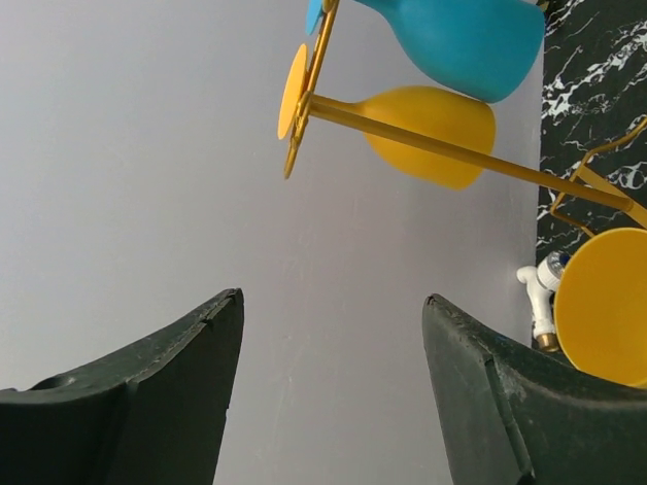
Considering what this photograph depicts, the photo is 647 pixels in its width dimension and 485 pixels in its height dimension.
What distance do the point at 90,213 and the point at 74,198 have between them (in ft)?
0.068

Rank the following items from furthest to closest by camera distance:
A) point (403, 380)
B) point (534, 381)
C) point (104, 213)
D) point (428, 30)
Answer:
point (403, 380) → point (104, 213) → point (428, 30) → point (534, 381)

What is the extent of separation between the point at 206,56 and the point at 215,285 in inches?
9.88

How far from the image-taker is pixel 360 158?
51.2cm

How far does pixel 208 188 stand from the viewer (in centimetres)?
46.5

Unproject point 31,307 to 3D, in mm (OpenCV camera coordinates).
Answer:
(-264, 59, 407)

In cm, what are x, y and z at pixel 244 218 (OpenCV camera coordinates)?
(-8.1, -2.4, 46.7)

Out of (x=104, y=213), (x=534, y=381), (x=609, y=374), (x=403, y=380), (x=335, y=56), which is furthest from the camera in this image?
(x=335, y=56)

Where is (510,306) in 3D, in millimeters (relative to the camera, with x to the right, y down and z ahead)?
(223, 76, 522)

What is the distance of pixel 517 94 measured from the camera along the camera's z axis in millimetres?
585

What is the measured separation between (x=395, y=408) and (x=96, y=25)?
50.6cm

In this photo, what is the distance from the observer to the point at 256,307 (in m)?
0.452

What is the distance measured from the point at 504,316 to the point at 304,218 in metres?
0.262

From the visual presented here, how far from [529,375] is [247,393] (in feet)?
1.289

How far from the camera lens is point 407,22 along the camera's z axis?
13.15 inches

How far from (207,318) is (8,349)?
382 mm

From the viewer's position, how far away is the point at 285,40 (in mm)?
516

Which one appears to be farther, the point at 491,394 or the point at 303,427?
the point at 303,427

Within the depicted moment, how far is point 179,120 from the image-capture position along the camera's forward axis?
1.547 ft

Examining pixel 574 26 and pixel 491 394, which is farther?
pixel 574 26

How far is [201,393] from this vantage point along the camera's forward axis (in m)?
0.105

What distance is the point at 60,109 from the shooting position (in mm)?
446

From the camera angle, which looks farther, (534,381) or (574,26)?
(574,26)
